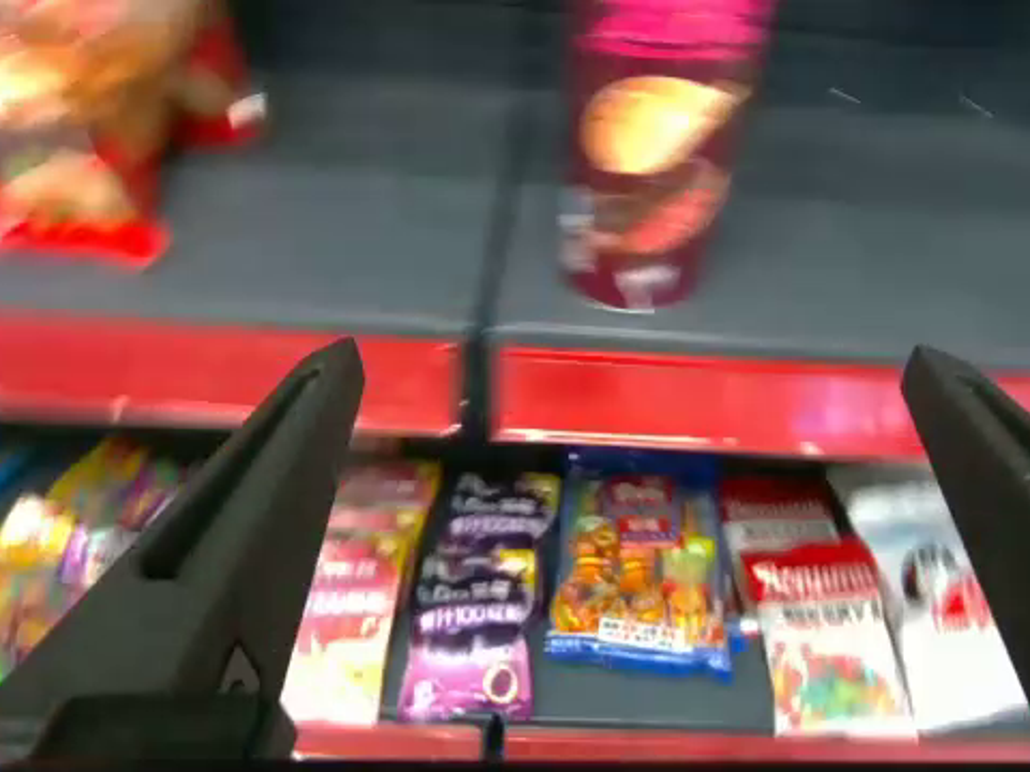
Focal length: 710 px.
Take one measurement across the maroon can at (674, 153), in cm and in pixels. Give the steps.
True span ≈ 6.4 cm
Edges: (571, 147), (732, 157)
Span in pixels = √((732 - 571)² + (157 - 147)²) = 161 px
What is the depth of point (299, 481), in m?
0.097
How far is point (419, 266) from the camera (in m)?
0.330
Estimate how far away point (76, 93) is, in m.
0.325
